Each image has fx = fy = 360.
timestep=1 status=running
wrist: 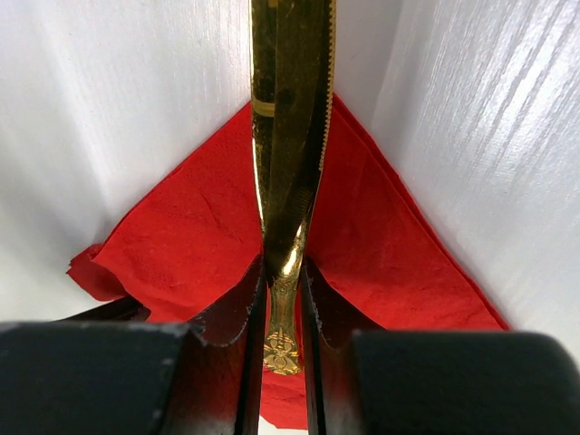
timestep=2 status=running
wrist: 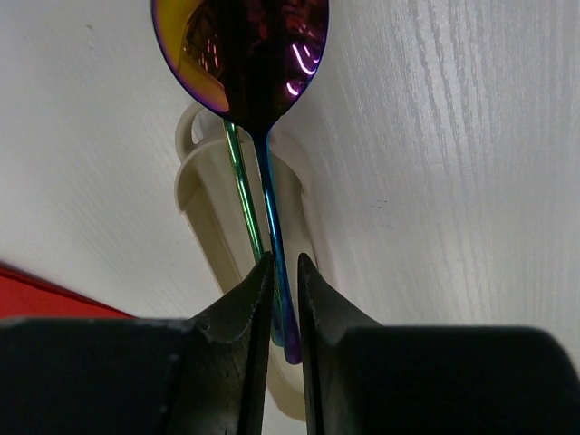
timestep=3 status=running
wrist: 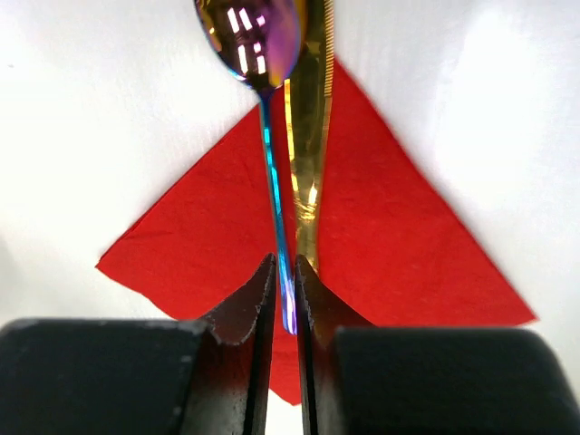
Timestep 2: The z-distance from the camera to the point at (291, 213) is 0.150 meters.
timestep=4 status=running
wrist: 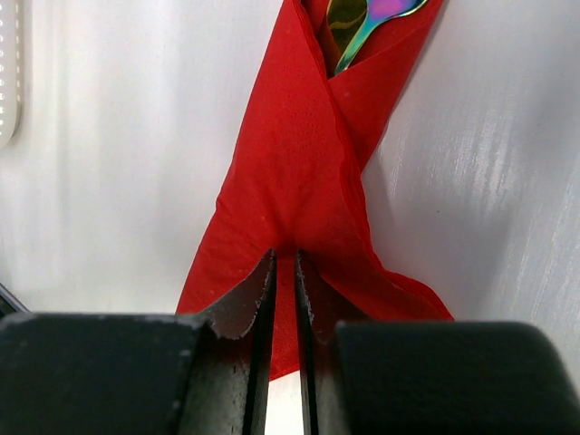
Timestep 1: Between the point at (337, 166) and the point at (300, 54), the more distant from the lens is the point at (337, 166).
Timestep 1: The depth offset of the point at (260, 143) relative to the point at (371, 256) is -0.037 meters.
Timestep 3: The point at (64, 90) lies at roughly 0.177 meters from the camera.
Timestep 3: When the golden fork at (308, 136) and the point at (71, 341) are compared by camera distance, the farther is the golden fork at (308, 136).
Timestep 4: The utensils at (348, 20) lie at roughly 0.121 meters from the camera.
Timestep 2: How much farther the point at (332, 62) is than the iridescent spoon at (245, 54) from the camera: 0.025 meters.
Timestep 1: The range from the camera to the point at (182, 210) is 0.152 meters.
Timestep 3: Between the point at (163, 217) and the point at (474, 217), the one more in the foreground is the point at (474, 217).
